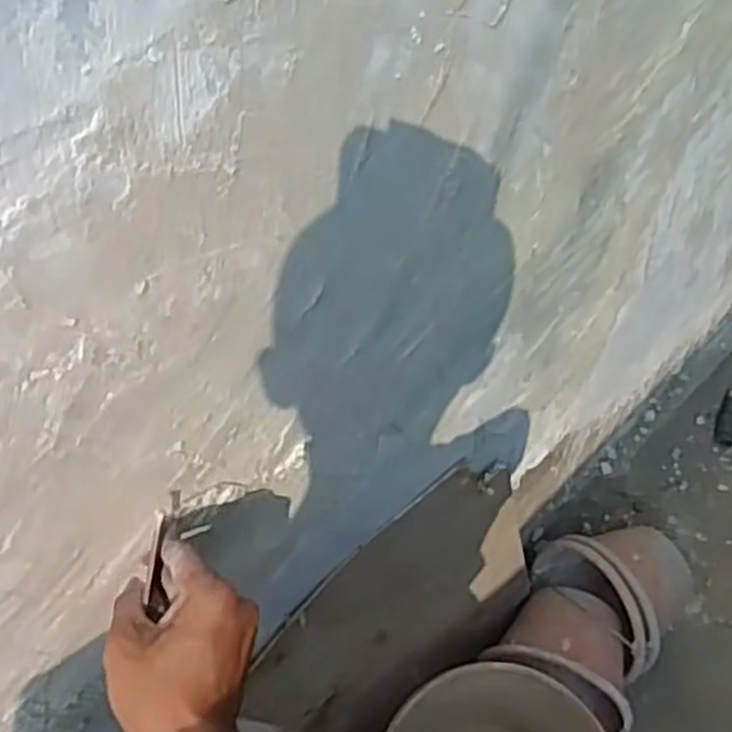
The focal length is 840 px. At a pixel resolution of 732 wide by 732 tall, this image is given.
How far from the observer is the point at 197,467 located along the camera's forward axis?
526 mm

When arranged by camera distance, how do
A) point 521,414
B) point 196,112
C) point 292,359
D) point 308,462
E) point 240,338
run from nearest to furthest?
point 196,112 → point 240,338 → point 292,359 → point 308,462 → point 521,414

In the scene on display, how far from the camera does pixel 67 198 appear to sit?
0.331 meters

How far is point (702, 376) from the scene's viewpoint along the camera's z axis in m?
1.708

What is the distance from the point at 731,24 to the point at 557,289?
27.7 centimetres

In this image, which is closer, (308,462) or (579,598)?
(308,462)

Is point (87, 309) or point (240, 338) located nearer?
point (87, 309)

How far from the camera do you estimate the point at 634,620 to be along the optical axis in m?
1.316

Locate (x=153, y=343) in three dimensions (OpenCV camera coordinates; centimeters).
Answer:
(-10.4, -1.1, 42.0)

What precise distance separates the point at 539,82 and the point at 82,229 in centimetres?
32.2

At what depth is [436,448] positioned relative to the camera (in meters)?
0.836

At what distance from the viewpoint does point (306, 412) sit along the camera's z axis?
590mm

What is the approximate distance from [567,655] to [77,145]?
1167 mm

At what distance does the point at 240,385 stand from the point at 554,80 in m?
0.286

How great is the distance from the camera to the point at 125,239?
0.363 metres

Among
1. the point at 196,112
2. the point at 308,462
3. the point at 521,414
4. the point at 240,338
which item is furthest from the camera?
the point at 521,414

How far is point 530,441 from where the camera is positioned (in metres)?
1.109

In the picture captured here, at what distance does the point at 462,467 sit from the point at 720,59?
48.7 centimetres

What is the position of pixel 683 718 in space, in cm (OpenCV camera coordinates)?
(55.5, 61.7, 142.6)

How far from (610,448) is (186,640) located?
1269 millimetres

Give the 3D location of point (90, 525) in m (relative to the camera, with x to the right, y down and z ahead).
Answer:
(-0.154, 0.089, 0.481)

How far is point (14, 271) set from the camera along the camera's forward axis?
334 millimetres
